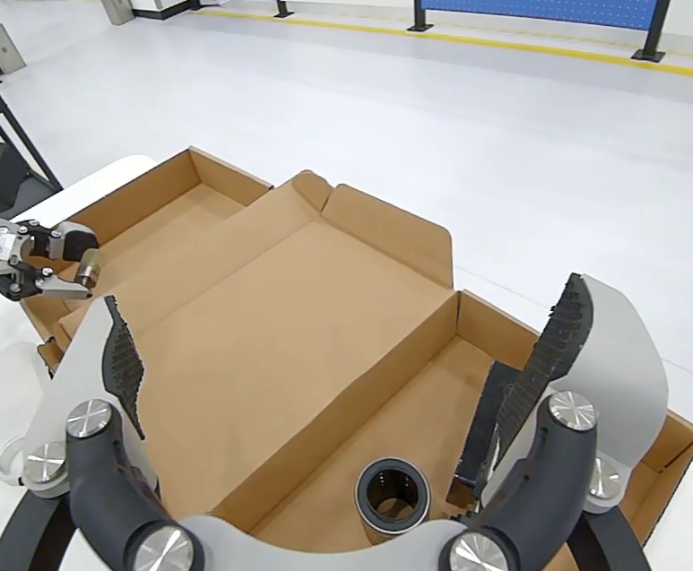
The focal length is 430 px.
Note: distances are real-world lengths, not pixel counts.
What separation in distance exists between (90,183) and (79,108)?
9.138 ft

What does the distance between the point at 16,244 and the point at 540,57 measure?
8.444 feet

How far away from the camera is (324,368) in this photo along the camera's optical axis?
0.369 meters

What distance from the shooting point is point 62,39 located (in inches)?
164.46

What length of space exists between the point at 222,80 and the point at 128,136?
0.732 meters

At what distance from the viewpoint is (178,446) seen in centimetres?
34.2

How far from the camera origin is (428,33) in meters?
2.719

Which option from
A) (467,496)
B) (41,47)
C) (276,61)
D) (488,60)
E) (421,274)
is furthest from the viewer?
(41,47)

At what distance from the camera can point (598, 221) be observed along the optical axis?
56.15 inches

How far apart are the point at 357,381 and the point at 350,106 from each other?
7.089ft

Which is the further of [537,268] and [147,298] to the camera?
[537,268]

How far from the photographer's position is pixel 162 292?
462 millimetres

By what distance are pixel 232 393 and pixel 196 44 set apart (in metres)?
3.816

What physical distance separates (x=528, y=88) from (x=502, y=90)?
0.124 m

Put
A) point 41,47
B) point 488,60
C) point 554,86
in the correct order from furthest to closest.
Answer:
point 41,47
point 488,60
point 554,86

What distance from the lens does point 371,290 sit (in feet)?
1.388

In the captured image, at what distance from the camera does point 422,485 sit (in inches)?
11.42

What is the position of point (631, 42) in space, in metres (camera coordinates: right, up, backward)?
(1.462, 1.241, -2.131)

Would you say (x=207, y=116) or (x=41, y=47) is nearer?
(x=207, y=116)

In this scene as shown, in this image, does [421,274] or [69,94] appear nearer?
[421,274]

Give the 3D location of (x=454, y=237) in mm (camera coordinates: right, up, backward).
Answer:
(363, 151, -1511)

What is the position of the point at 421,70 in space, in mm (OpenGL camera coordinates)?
(405, 1191, -2402)

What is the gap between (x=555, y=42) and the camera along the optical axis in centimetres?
236.4
